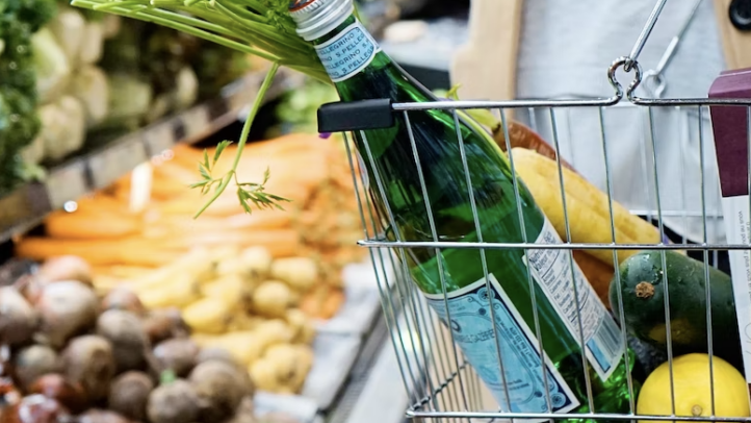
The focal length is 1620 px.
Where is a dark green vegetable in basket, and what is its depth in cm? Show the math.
Position in the image: (683, 304)
Endpoints: (615, 274), (739, 337)
Span in the image = √((739 − 615)² + (337 − 274)²) = 139 px
Actual span ≈ 7.4 cm
Distance = focal length × actual span ÷ span in the image = 1620 × 7.4 ÷ 139 = 86.2 cm
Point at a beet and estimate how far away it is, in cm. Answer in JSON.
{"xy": [33, 422], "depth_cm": 140.4}
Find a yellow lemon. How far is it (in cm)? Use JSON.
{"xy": [695, 406], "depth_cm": 84.2}
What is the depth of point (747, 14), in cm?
113.5
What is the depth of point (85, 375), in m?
1.513
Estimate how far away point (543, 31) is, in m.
1.291
